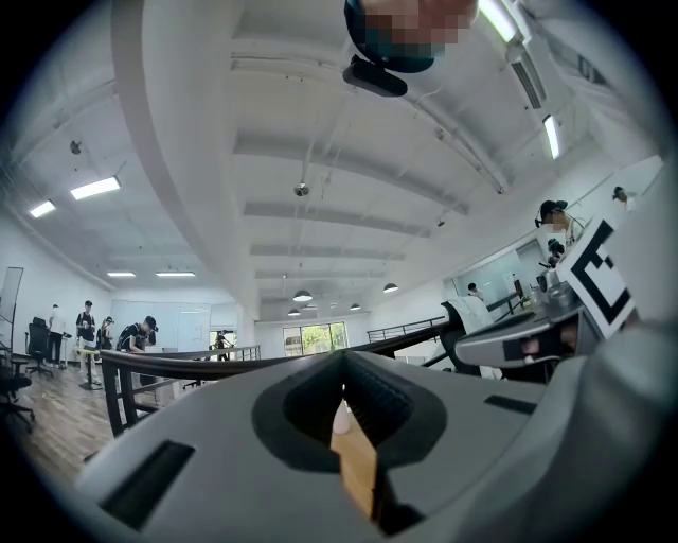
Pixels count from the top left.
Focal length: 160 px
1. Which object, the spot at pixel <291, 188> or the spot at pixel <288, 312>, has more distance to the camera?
The spot at pixel <288, 312>
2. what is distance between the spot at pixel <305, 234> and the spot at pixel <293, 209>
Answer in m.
0.84m
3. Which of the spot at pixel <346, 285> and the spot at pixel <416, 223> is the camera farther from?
The spot at pixel <346, 285>
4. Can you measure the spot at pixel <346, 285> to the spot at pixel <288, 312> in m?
2.42m
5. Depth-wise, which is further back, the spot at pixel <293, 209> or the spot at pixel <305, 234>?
The spot at pixel <305, 234>
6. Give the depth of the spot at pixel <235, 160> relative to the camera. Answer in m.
1.90m
